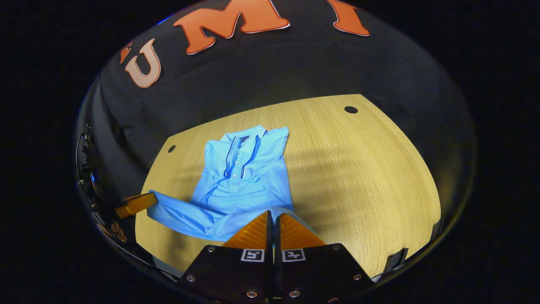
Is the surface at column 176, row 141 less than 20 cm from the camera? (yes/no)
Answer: no
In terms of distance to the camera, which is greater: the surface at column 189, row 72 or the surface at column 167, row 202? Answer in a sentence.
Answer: Measured from the camera, the farther of the surface at column 189, row 72 and the surface at column 167, row 202 is the surface at column 189, row 72.
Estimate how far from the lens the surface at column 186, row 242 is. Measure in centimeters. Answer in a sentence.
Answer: The camera sees the surface at column 186, row 242 at a depth of 21.7 cm.
